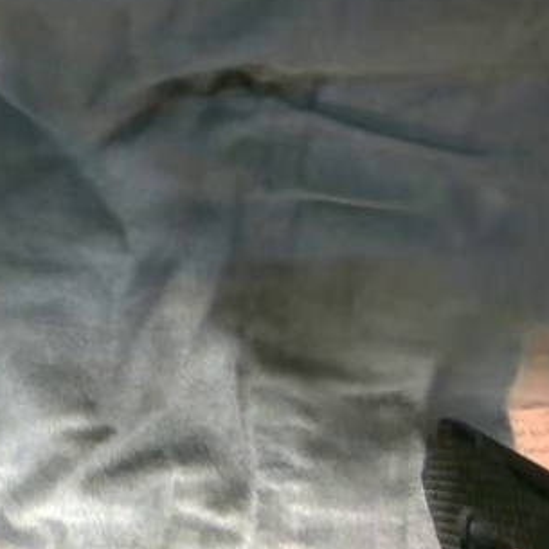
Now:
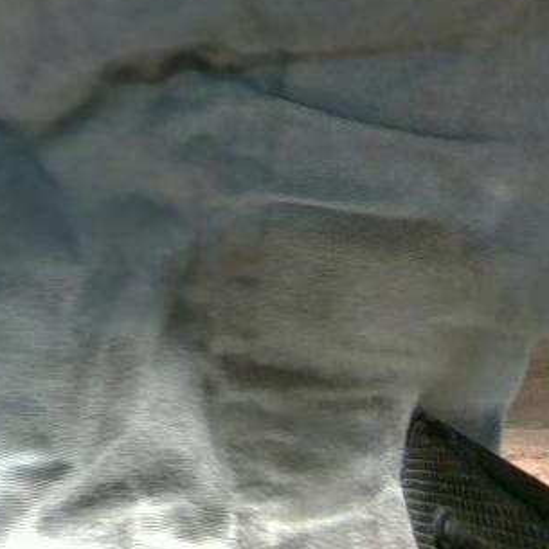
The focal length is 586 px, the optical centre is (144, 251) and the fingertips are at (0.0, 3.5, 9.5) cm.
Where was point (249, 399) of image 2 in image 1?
[278, 384]
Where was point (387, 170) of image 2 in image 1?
[402, 175]
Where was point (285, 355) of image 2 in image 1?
[312, 346]
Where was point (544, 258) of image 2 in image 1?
[535, 257]
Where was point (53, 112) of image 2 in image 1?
[115, 118]
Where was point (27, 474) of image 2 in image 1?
[75, 436]
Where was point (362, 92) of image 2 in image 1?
[382, 110]
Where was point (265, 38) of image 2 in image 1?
[304, 63]
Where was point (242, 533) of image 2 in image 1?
[263, 510]
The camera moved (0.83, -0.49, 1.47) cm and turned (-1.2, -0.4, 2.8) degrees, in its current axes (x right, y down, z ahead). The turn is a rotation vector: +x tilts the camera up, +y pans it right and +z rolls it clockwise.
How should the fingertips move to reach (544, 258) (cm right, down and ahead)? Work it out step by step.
Same point in image 1: (535, 257)
Lens distortion: small
Without the rotation = (535, 257) rotated by (1.2, 0.4, -2.8) degrees = (541, 225)
Parallax in y = 225 - 258 = -33 px
Pixels from centre = 225 - 251 = -26 px
Depth = (focal length · move down - pixels from centre · move ahead) / parallax = (586 · (-0.49) - (-26) · 1.47) / (-33) = (-287.14 - (-38.22)) / (-33) = -248.92 / (-33) = 7.5 cm
Right of the camera = (x - centre x) · depth / focal length = (544 - 144) · 7.5 / 586 = 5.1 cm
Down from the camera = (y - centre y) · depth / focal length = (258 - 251) · 7.5 / 586 = 0.1 cm
Offset = (right, down, depth) - fingertips = (5.1, 0.1, 7.5) - (0.0, 3.5, 9.5) = (5.1, -3.4, -2.0) cm
If I closed now, would that point be between the fingertips? no
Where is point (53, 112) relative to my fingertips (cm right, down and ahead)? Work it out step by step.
Same point in image 1: (115, 118)
Lens distortion: small
Without the rotation = (115, 118) rotated by (1.2, 0.4, -2.8) degrees = (112, 107)
Parallax in x = 112 - 53 = 59 px
Pixels from centre = 112 - 144 = -32 px
Depth = (focal length · move right - pixels from centre · move ahead) / parallax = (586 · 0.83 - (-32) · 1.47) / 59 = (486.38 - (-47.04)) / 59 = 533.42 / 59 = 9.0 cm
Right of the camera = (x - centre x) · depth / focal length = (53 - 144) · 9.0 / 586 = -1.4 cm
Down from the camera = (y - centre y) · depth / focal length = (112 - 251) · 9.0 / 586 = -2.1 cm
Offset = (right, down, depth) - fingertips = (-1.4, -2.1, 9.0) - (0.0, 3.5, 9.5) = (-1.4, -5.6, -0.5) cm
If I closed now, would that point be between the fingertips? no
